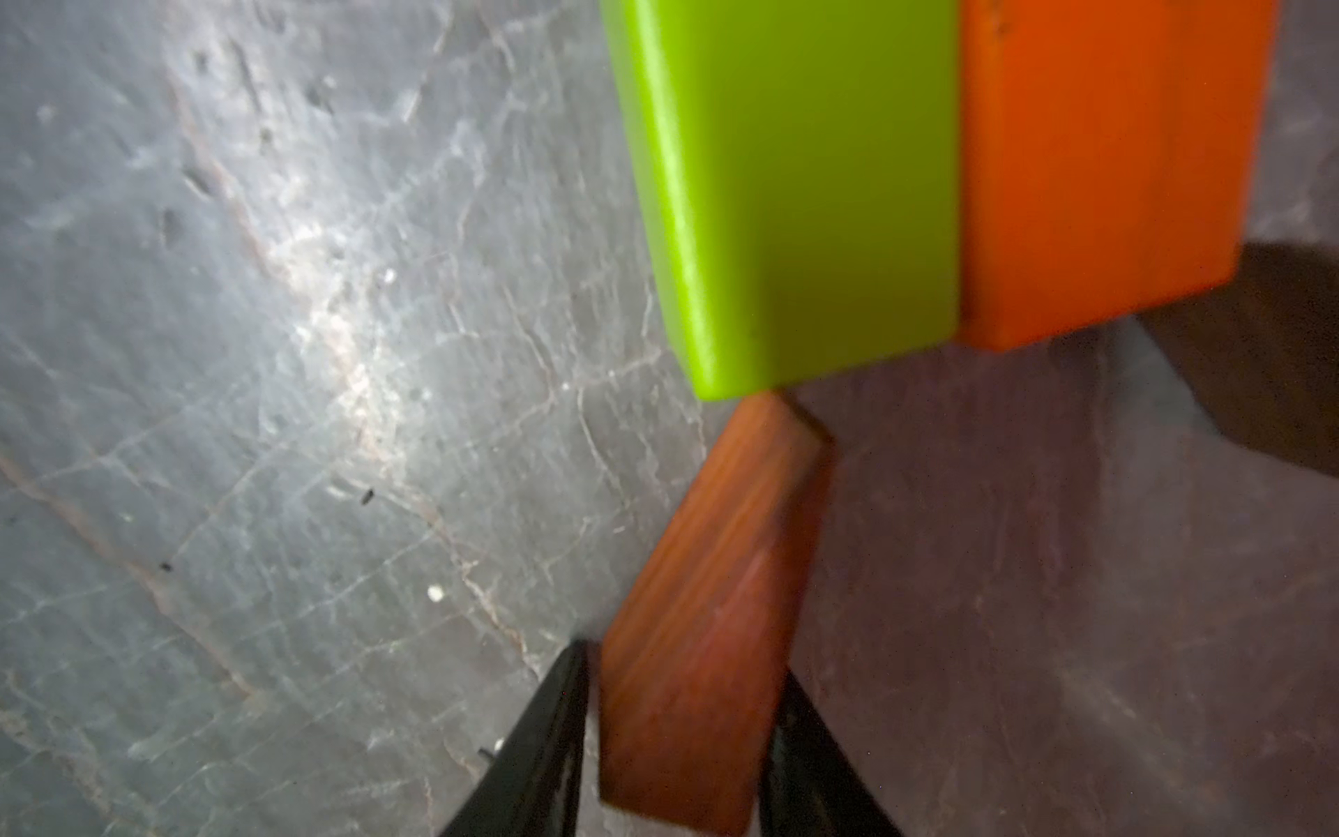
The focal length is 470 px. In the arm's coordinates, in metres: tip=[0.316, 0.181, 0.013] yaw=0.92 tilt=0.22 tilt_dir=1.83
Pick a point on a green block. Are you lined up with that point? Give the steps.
Green block: pixel (792, 106)
Spot straight below the gripper: (662, 661)
Error right in the image ≈ 0.006 m
Error up in the image ≈ 0.088 m
Image right, in the arm's axes = (cos(yaw), sin(yaw)) = (cos(0.92), sin(0.92)) = (0.606, 0.796)
Image up, in the arm's axes = (-sin(yaw), cos(yaw)) = (-0.796, 0.606)
Move = error right × image right + error up × image up = 0.006 × (0.606, 0.796) + 0.088 × (-0.796, 0.606) = (-0.066, 0.058) m
Target = tip + move = (0.316, 0.181) + (-0.066, 0.058) = (0.250, 0.239) m
Distance to move = √((-0.066)² + 0.058²) = 0.088 m
Lined up (within 0.02 m)? 0.088 ≥ 0.02, so no
